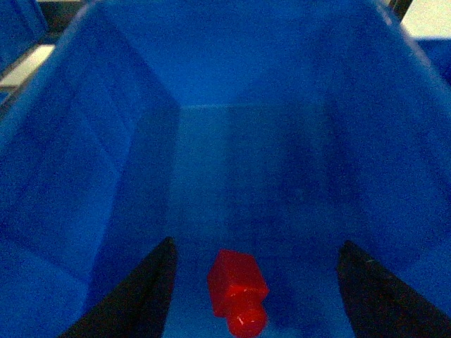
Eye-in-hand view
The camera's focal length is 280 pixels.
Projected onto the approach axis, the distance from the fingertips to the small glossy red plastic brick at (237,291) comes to 2.6 inches.
